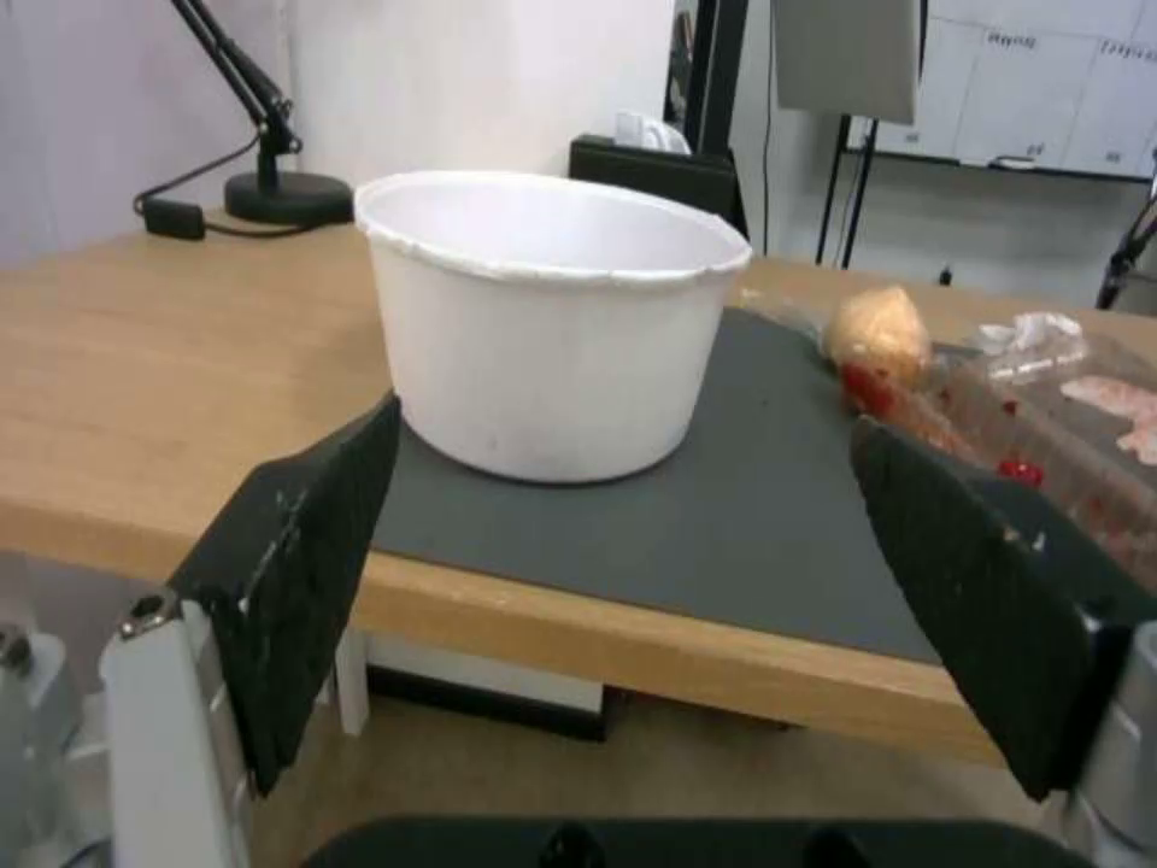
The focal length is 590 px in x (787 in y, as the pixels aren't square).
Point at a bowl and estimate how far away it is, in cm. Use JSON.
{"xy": [548, 326], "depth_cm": 26.3}
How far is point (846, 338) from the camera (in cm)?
45.3
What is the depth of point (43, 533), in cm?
27.8
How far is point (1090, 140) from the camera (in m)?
2.525
